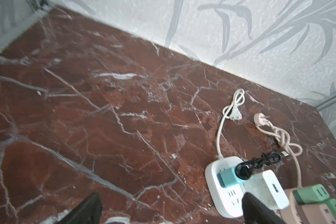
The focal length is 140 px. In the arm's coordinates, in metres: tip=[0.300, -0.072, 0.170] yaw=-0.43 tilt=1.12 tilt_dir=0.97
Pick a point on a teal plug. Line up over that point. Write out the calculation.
Teal plug: pixel (229, 176)
Spot straight below the gripper: (137, 217)
Offset right in the image: about 0.141 m
Offset up in the image: about 0.054 m
Image right, in the arm's axes = (cos(yaw), sin(yaw)) = (cos(-0.43), sin(-0.43)) = (0.909, -0.417)
Image up, in the arm's axes = (-sin(yaw), cos(yaw)) = (0.417, 0.909)
Move = offset right * image right + offset up * image up = 0.141 * (0.909, -0.417) + 0.054 * (0.417, 0.909) = (0.151, -0.010) m
New position = tip + move = (0.300, -0.072) + (0.151, -0.010) = (0.451, -0.082) m
Length of the move = sqrt(0.151^2 + (-0.010)^2) = 0.151 m
Lined up already (within 0.02 m)? 0.151 >= 0.02, so no
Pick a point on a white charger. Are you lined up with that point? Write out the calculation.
White charger: pixel (265, 190)
Spot straight below the gripper: (137, 217)
Offset right in the image: about 0.196 m
Offset up in the image: about 0.034 m
Image right, in the arm's axes = (cos(yaw), sin(yaw)) = (cos(-0.43), sin(-0.43)) = (0.909, -0.417)
Image up, in the arm's axes = (-sin(yaw), cos(yaw)) = (0.417, 0.909)
Move = offset right * image right + offset up * image up = 0.196 * (0.909, -0.417) + 0.034 * (0.417, 0.909) = (0.192, -0.051) m
New position = tip + move = (0.300, -0.072) + (0.192, -0.051) = (0.492, -0.123) m
Length of the move = sqrt(0.192^2 + (-0.051)^2) = 0.199 m
Lined up (within 0.02 m)? 0.199 >= 0.02, so no
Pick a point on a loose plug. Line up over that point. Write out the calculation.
Loose plug: pixel (236, 116)
Spot straight below the gripper: (137, 217)
Offset right in the image: about 0.248 m
Offset up in the image: about 0.232 m
Image right, in the arm's axes = (cos(yaw), sin(yaw)) = (cos(-0.43), sin(-0.43)) = (0.909, -0.417)
Image up, in the arm's axes = (-sin(yaw), cos(yaw)) = (0.417, 0.909)
Move = offset right * image right + offset up * image up = 0.248 * (0.909, -0.417) + 0.232 * (0.417, 0.909) = (0.322, 0.107) m
New position = tip + move = (0.300, -0.072) + (0.322, 0.107) = (0.622, 0.035) m
Length of the move = sqrt(0.322^2 + 0.107^2) = 0.339 m
Lined up already (within 0.02 m)? 0.339 >= 0.02, so no
